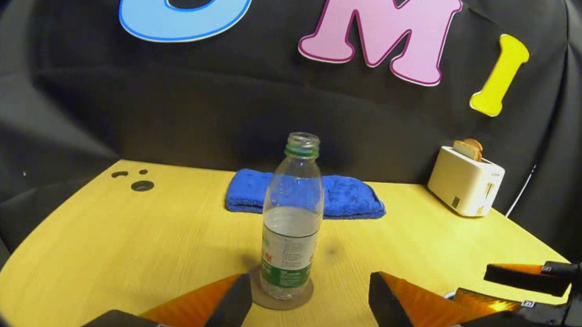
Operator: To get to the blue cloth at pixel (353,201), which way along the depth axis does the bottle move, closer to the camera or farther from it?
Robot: Farther
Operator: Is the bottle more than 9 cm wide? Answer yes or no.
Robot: No
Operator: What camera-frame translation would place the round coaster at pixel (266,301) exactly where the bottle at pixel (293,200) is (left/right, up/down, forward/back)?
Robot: 3.8 cm to the right / 14.7 cm up / 3.3 cm back
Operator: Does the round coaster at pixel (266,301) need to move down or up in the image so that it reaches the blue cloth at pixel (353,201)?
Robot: Up
